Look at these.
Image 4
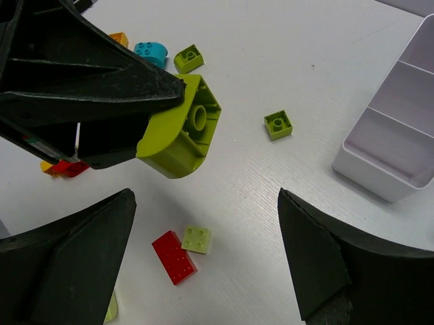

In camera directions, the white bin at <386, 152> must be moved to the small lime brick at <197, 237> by 0.242m left, 0.111m down and 0.017m forward.
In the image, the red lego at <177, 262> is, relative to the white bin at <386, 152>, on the left.
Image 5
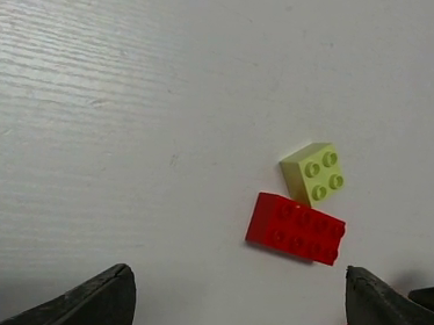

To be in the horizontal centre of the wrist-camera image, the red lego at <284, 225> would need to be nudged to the left.
